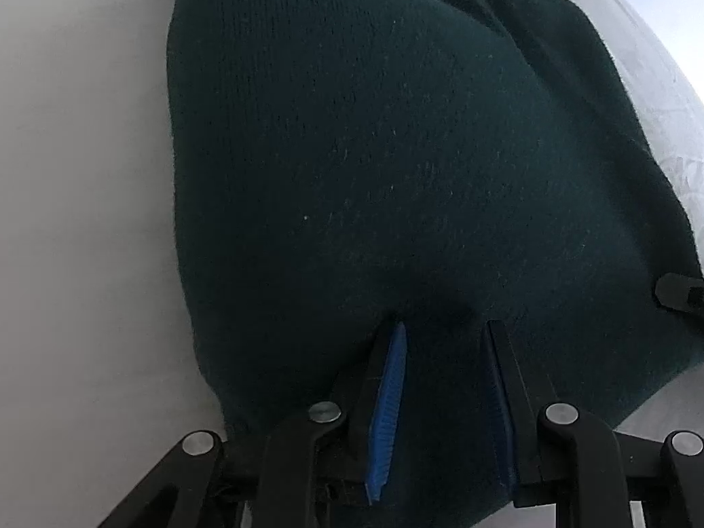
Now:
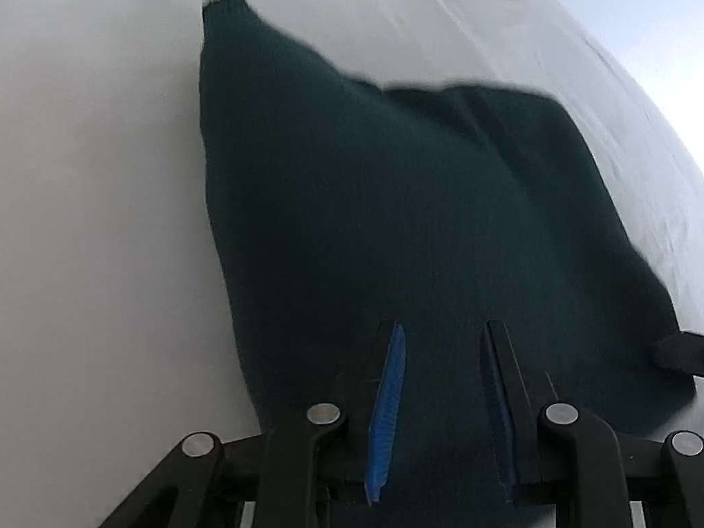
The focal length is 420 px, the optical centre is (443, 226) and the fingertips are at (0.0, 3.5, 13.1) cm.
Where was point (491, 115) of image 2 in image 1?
[506, 4]
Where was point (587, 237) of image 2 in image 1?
[611, 153]
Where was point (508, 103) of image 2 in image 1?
out of view
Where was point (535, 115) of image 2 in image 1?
[555, 13]
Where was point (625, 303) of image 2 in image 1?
[647, 230]
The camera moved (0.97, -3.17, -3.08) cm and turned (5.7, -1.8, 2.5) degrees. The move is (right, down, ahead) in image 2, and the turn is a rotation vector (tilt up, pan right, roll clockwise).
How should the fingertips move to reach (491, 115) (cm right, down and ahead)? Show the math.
Match in image 1: (506, 4)
Lens distortion: too large to triangulate
Estimated depth ≈ 26.4 cm
Right of the camera ≈ 3.1 cm
Down from the camera ≈ -7.2 cm
Offset = (right, down, depth) - fingertips = (3.1, -7.2, 26.4) - (0.0, 3.5, 13.1) = (3.1, -10.7, 13.3) cm
Is that point where the fingertips would close? no
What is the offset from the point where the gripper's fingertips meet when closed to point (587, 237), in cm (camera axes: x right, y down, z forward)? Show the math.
Match in image 1: (611, 153)
Lens distortion: too large to triangulate
Estimated depth ≈ 24.3 cm
Right of the camera ≈ 8.7 cm
Down from the camera ≈ 0.7 cm
Offset = (right, down, depth) - fingertips = (8.7, 0.7, 24.3) - (0.0, 3.5, 13.1) = (8.7, -2.8, 11.2) cm
Is that point where the fingertips would close? no
